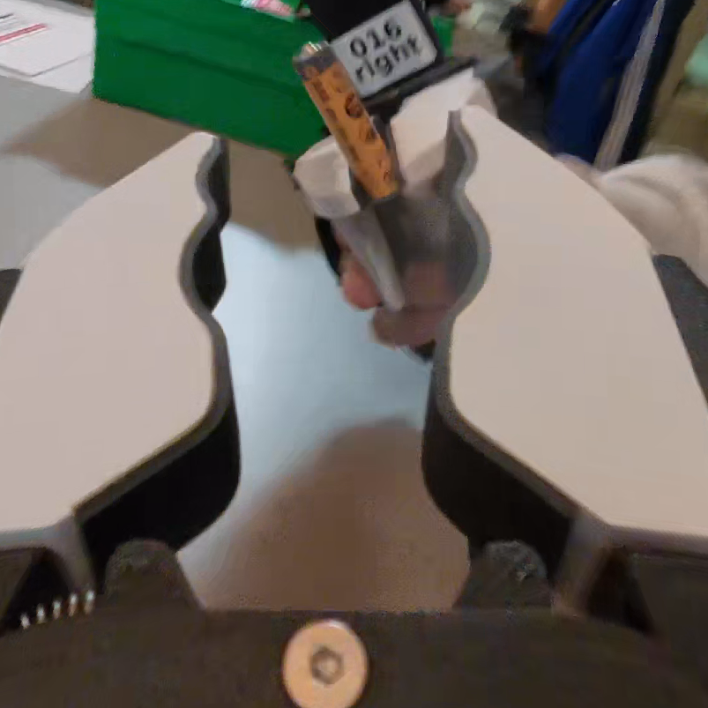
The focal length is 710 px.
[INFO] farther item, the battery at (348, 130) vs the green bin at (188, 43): green bin
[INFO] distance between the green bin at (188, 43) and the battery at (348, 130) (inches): 14.1
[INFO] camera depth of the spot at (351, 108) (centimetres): 16.2
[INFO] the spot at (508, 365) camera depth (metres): 0.081
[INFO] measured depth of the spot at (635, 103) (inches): 76.2
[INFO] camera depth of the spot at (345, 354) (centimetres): 34.3
